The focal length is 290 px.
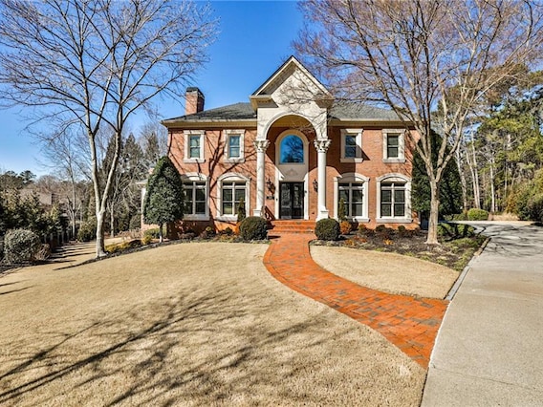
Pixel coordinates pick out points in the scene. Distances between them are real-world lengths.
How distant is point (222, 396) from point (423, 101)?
12.3 meters

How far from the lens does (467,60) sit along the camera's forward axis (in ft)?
36.1

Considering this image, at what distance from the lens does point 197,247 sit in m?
11.8

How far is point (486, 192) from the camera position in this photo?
34336 mm

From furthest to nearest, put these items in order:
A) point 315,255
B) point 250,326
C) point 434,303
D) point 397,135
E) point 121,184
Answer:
point 121,184 → point 397,135 → point 315,255 → point 434,303 → point 250,326

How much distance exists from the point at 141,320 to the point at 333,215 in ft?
41.4

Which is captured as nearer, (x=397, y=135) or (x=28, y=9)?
(x=28, y=9)

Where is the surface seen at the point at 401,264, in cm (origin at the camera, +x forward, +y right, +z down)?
(883, 397, 185)

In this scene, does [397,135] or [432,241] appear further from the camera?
[397,135]

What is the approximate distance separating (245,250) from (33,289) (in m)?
6.16

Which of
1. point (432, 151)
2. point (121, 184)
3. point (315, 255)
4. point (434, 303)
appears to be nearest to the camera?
point (434, 303)

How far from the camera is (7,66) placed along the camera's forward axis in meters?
11.7

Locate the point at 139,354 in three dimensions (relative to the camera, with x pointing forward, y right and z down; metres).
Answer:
(3.87, -1.74, 2.00)

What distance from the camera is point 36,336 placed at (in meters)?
4.71

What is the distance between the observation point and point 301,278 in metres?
7.18

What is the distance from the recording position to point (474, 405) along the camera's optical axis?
8.85 feet

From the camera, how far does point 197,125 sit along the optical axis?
1661 centimetres

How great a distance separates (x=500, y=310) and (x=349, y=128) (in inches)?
500

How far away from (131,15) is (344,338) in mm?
14716

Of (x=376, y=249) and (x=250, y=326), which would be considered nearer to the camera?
(x=250, y=326)

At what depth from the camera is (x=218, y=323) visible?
4661mm

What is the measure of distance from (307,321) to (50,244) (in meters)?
19.1

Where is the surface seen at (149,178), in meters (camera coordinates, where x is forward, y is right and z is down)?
(14.81, -6.15, -1.28)
